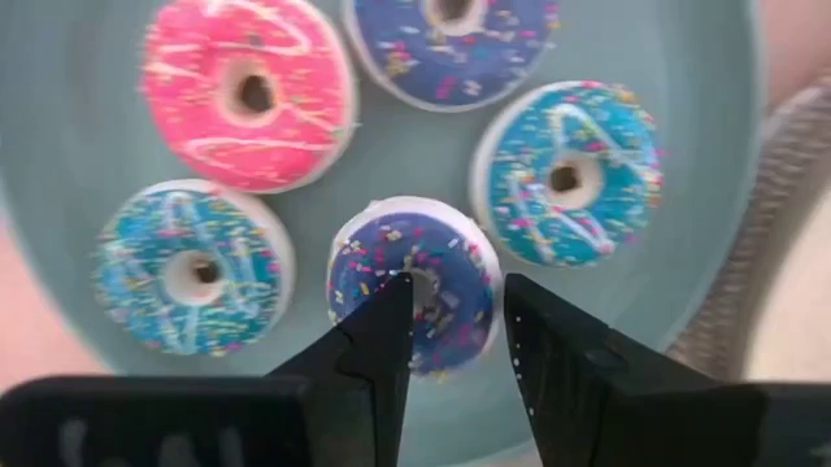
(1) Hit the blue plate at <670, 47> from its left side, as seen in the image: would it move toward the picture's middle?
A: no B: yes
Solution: A
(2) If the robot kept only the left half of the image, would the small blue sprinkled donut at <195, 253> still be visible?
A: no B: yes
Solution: B
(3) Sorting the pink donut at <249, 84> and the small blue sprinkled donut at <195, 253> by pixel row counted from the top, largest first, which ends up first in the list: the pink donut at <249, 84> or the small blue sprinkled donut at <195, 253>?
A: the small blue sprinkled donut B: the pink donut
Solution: A
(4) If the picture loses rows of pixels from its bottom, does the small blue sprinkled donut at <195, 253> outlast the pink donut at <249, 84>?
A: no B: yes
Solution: A
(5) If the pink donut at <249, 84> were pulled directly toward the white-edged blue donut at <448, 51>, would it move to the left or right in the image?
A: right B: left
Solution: A
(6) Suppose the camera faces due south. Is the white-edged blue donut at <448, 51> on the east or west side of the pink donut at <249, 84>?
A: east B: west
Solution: B
